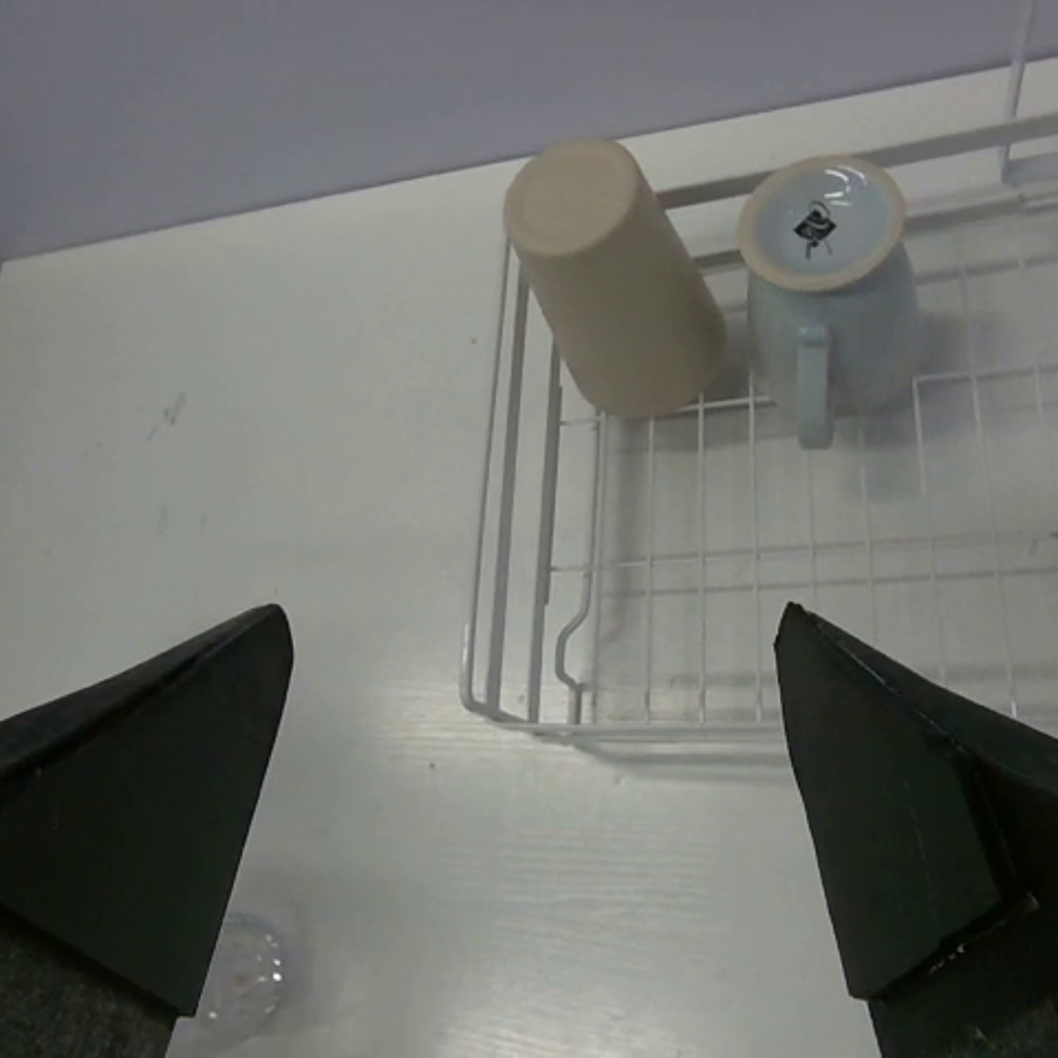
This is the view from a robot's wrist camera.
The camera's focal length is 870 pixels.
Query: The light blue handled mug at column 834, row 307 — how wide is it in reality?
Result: 7.2 centimetres
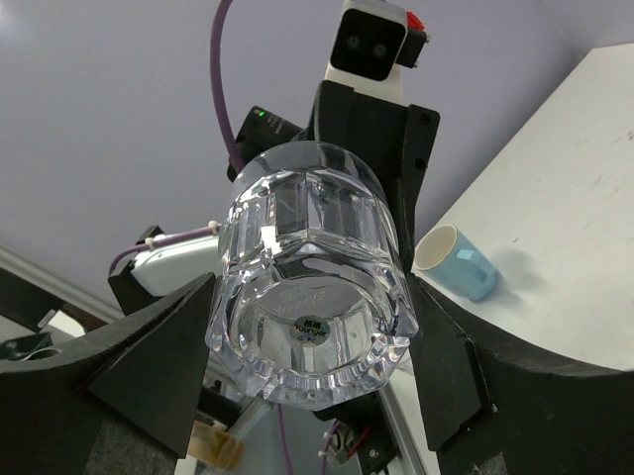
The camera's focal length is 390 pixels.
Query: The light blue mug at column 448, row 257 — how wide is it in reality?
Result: 7.5 centimetres
